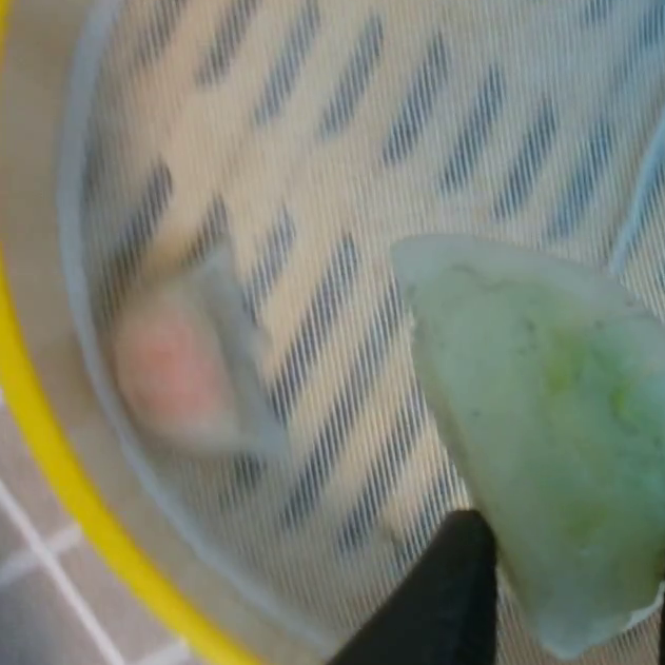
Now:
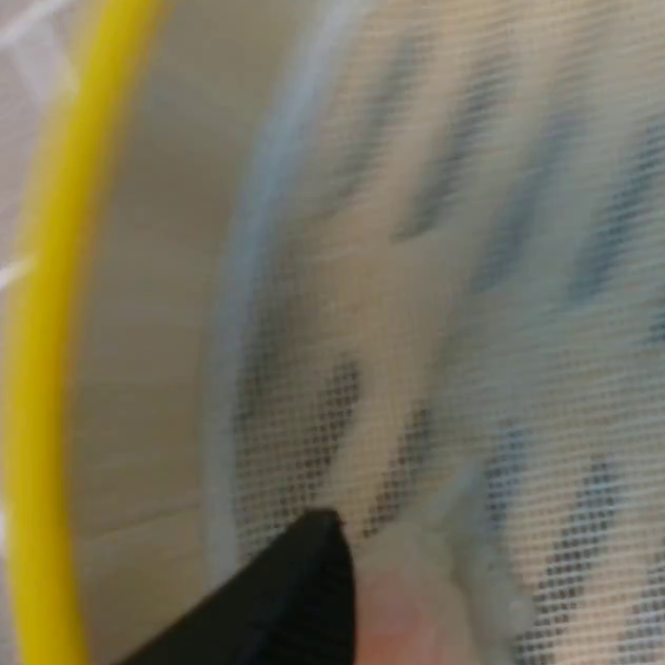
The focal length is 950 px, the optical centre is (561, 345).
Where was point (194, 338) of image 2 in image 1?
[41, 98]
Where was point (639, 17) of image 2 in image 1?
out of view
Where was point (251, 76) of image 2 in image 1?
out of view
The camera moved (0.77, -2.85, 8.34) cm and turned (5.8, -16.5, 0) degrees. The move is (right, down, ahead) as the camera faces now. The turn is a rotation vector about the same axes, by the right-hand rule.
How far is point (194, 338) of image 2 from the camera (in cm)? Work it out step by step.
Match in image 1: (41, 98)
Lens distortion: small
Without the rotation = (41, 98) rotated by (-5.8, 16.5, 0) degrees = (362, 219)
Parallax in x = 362 - 194 = 168 px
Pixels from centre = 362 - 561 = -199 px
Depth = (focal length * move right - pixels from centre * move ahead) / parallax = (950 * 0.77 - (-199) * 8.34) / 168 = (731.5 - (-1659.66)) / 168 = 2391.16 / 168 = 14.2 cm
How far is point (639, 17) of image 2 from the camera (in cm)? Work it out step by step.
Match in image 1: out of view, so can't triangulate
Depth ~ 13.5 cm
